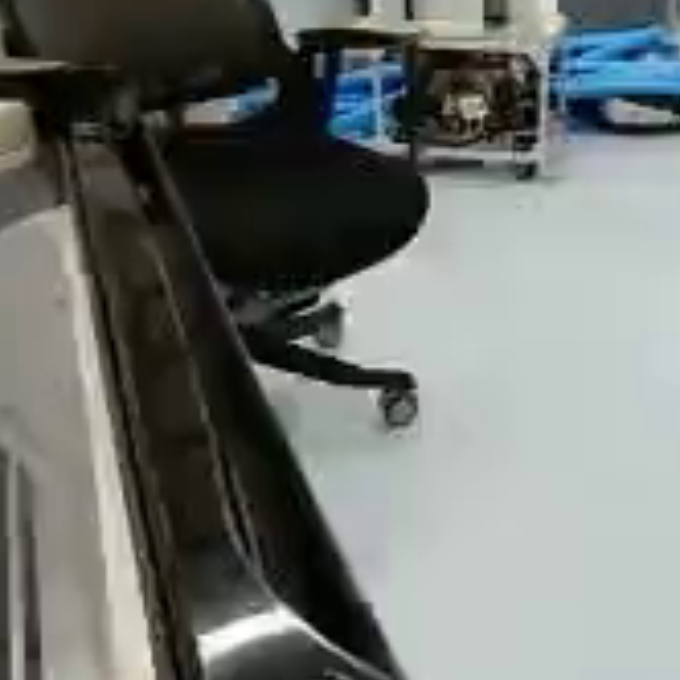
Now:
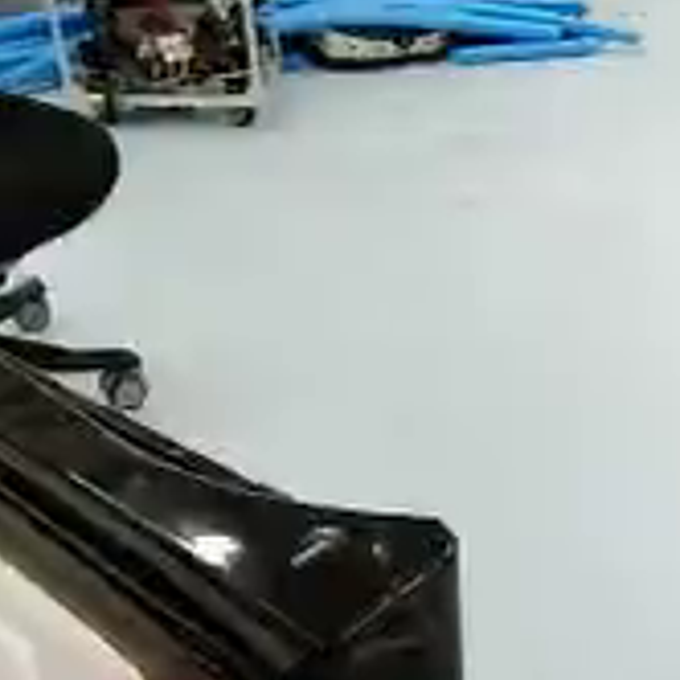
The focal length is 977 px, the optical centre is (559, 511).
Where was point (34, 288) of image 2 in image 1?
[333, 311]
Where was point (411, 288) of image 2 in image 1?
[667, 343]
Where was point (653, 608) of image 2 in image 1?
out of view
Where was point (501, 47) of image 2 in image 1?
out of view
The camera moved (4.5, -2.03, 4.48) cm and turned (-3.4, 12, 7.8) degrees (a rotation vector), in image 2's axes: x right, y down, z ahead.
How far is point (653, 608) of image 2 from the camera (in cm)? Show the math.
In image 1: out of view, so can't triangulate
Depth by eye ≈ 131.2 cm
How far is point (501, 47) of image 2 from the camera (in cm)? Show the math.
In image 1: out of view, so can't triangulate
Depth by eye ≈ 359.1 cm
